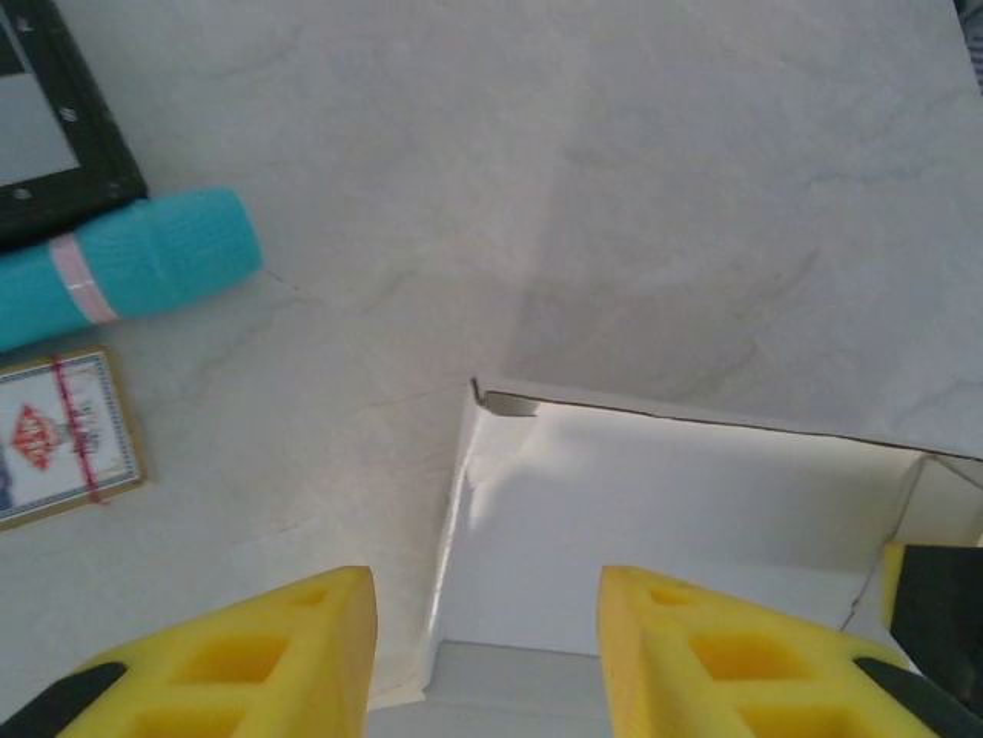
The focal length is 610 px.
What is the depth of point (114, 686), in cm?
6.0
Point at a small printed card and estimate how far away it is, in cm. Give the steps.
Pixel: (59, 465)
Edge pixels: (30, 363), (74, 504)
Span in the image = sqrt((74 - 30)^2 + (504 - 363)^2) = 148 px
Real span: about 5.6 cm
Distance = focal length * real span / span in the image = 610 * 5.6 / 148 = 23.1 cm
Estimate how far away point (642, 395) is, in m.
0.34
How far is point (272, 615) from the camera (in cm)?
7.4
